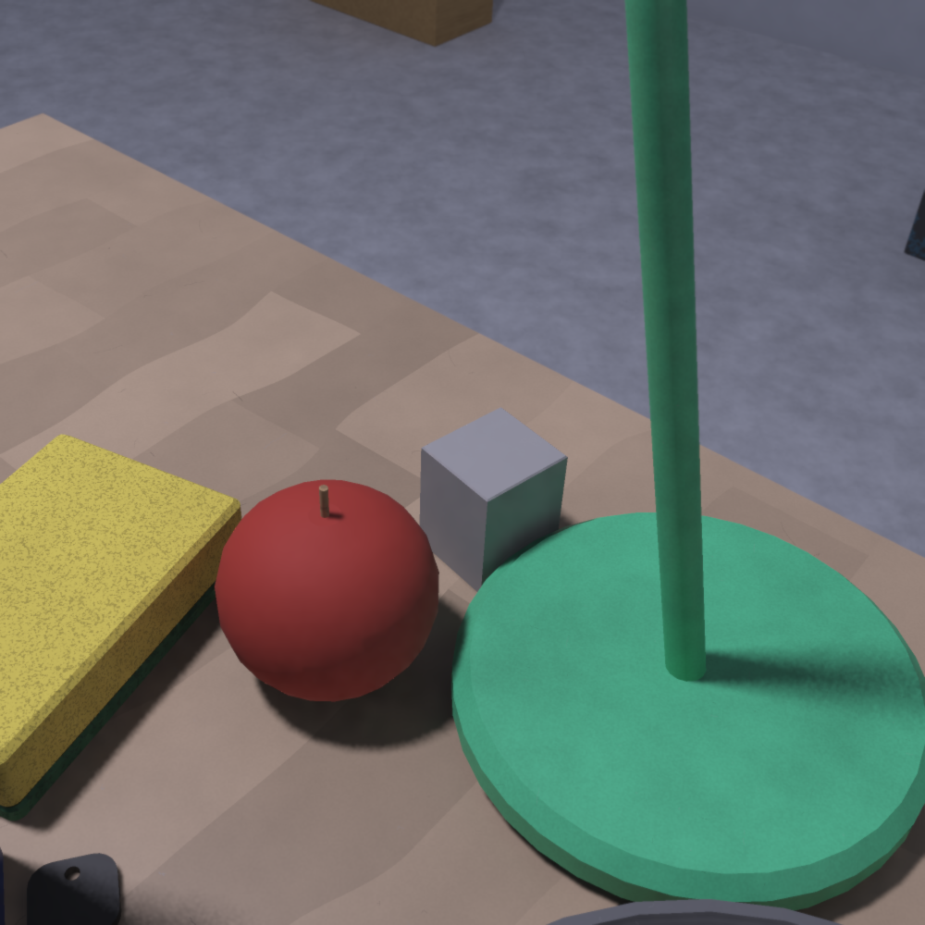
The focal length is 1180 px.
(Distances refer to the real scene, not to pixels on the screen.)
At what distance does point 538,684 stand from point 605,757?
0.030 meters

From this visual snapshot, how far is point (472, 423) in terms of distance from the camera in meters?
0.390

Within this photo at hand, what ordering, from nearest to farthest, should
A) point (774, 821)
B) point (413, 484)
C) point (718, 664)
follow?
point (774, 821) → point (718, 664) → point (413, 484)

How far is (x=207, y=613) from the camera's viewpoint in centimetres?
38.0

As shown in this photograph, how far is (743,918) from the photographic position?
0.863ft

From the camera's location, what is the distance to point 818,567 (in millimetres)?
381

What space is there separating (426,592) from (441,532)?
60 millimetres

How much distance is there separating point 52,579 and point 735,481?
0.793 feet

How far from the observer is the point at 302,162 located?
236.9 cm

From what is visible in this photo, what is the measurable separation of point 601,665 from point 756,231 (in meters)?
2.016

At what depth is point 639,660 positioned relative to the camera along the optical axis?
349 mm

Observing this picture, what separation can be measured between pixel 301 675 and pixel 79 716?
0.064 meters

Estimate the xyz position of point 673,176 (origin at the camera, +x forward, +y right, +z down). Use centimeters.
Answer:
(24.5, 4.4, -5.9)

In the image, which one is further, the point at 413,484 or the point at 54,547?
the point at 413,484

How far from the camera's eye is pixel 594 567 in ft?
1.237

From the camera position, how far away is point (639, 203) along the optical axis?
25.3 cm

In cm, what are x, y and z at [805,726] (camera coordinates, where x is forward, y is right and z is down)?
(33.4, 9.7, 7.5)

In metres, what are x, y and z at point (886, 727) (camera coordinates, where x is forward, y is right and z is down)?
(0.334, 0.120, 0.075)

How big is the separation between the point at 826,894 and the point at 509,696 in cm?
9.8

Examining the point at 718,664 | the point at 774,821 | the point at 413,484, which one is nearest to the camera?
the point at 774,821

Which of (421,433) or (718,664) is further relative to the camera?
(421,433)

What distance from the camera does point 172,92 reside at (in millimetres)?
2587
